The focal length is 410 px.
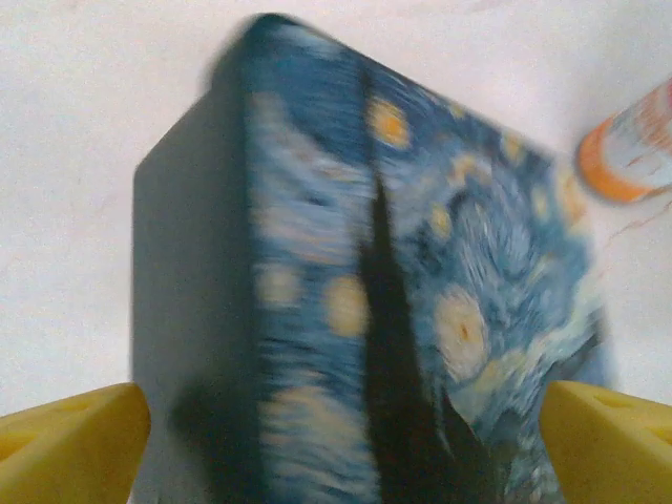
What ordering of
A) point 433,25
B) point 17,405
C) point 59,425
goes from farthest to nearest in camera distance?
point 433,25 → point 17,405 → point 59,425

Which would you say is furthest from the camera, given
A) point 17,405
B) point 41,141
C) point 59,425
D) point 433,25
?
point 433,25

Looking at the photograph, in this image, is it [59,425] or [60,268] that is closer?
[59,425]

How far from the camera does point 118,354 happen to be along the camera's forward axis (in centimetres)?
22.3

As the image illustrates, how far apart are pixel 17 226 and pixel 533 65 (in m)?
0.330

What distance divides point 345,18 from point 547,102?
14.0 cm

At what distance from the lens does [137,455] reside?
9.1 cm

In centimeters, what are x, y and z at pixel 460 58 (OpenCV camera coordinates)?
(7.9, -12.3, 26.4)

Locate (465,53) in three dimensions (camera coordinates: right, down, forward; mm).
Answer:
(83, -127, 265)

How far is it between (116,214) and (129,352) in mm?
79

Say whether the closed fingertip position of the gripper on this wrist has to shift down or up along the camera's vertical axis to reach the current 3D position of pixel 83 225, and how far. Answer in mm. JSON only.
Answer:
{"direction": "up", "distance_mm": 49}

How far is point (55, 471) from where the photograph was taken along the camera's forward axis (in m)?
0.066

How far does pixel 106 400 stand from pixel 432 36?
0.892ft

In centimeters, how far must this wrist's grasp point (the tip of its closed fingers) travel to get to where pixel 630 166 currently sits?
20.5

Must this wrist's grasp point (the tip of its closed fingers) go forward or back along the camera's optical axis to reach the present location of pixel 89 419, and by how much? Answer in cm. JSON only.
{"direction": "back", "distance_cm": 1.9}

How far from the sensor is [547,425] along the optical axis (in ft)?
0.300

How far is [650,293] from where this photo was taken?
0.240m

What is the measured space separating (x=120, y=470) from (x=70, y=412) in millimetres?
17

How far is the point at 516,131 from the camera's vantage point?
10.07 inches

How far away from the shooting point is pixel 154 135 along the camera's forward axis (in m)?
0.247

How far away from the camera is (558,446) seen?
8.8 cm

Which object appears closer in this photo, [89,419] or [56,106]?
[89,419]

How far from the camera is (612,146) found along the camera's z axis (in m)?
0.213

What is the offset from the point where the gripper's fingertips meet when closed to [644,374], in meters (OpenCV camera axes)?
(0.173, 0.036, 0.138)

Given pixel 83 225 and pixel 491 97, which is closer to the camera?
pixel 83 225

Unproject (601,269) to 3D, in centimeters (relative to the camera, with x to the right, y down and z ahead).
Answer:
(15.6, 1.2, 24.2)

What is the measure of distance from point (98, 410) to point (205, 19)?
260mm
